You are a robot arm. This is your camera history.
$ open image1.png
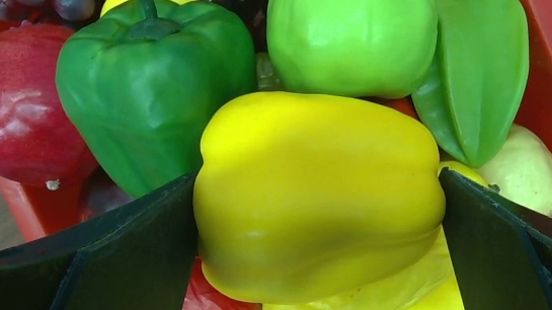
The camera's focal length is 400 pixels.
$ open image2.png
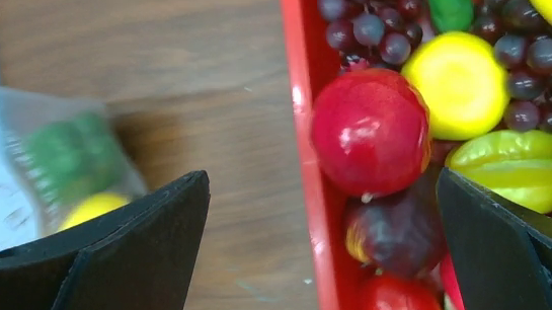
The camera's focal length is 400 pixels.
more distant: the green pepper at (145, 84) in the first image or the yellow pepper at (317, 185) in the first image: the green pepper
